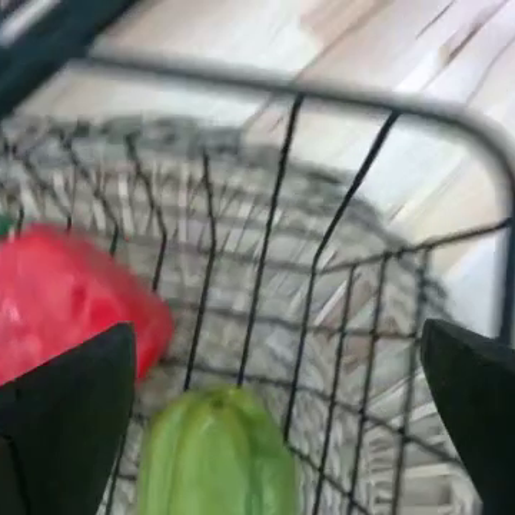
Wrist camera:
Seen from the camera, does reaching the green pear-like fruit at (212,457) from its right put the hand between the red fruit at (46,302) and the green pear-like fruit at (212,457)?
no
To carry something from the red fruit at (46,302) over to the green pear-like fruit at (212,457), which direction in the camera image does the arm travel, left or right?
right
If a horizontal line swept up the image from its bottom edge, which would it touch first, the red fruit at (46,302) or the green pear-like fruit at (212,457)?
the green pear-like fruit
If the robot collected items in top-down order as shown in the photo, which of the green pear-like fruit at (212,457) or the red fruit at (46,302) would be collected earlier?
the red fruit
